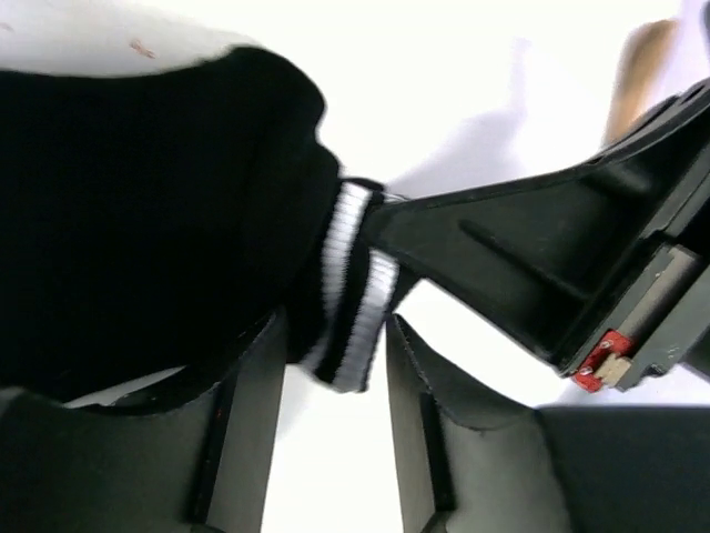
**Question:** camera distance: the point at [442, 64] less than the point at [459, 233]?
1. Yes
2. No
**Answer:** 2

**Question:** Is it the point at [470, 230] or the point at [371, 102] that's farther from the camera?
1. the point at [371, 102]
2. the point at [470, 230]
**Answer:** 1

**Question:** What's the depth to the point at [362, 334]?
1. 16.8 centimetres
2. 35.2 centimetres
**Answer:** 1

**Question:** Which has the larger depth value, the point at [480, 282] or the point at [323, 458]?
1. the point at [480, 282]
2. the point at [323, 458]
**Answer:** 2

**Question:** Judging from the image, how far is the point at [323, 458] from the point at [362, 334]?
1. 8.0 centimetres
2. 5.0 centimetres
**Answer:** 1

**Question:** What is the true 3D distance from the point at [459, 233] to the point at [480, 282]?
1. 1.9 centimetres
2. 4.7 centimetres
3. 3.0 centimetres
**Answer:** 1

